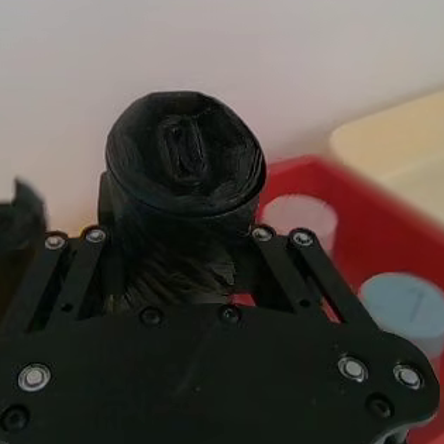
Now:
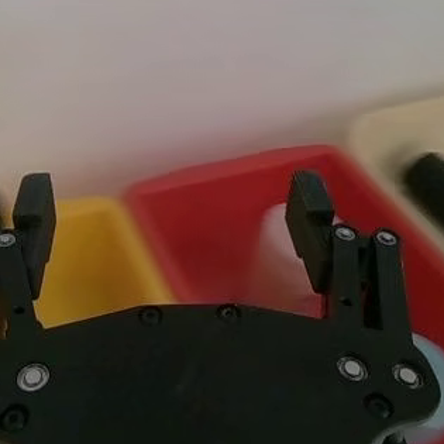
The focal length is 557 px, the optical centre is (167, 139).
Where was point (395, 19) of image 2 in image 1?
[423, 8]
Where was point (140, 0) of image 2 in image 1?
[190, 17]
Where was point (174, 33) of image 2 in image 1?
[223, 42]
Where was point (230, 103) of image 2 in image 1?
[285, 104]
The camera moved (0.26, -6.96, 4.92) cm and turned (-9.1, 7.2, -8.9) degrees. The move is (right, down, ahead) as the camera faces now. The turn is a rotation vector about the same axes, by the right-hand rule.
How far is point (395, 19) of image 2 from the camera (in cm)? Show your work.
Same point in image 1: (423, 8)
Lens distortion: small
Corrected for the turn = (423, 8) rotated by (9.1, -7.2, 8.9) degrees = (375, -43)
Shift in y = -43 - 19 = -62 px
Pixels from centre = -43 - 139 = -182 px
Depth = (focal length * move down - pixels from centre * move ahead) / shift = (557 * (-6.96) - (-182) * 4.92) / (-62) = (-3876.72 - (-895.44)) / (-62) = -2981.28 / (-62) = 48.1 cm
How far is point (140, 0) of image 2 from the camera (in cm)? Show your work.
Same point in image 1: (190, 17)
Lens distortion: small
Corrected for the turn = (190, 17) rotated by (9.1, -7.2, 8.9) degrees = (146, -80)
Shift in y = -80 - 0 = -80 px
Pixels from centre = -80 - 139 = -219 px
Depth = (focal length * move down - pixels from centre * move ahead) / shift = (557 * (-6.96) - (-219) * 4.92) / (-80) = (-3876.72 - (-1077.48)) / (-80) = -2799.24 / (-80) = 35.0 cm
